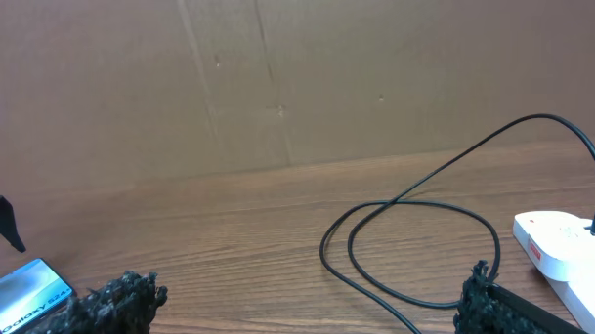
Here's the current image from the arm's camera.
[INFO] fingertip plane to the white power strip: 13.0 centimeters.
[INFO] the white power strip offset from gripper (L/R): Right by 21.4 centimeters.
